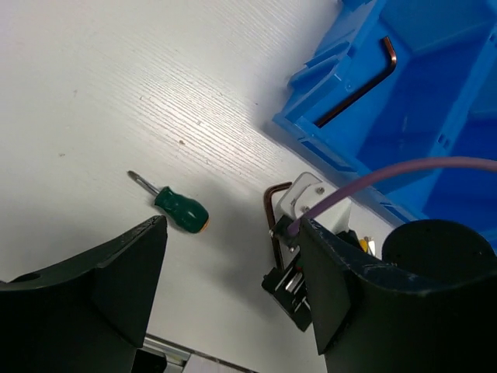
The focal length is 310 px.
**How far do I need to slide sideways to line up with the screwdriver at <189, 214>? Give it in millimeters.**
left 52 millimeters

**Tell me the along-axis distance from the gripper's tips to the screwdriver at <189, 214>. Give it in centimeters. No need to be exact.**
10 centimeters

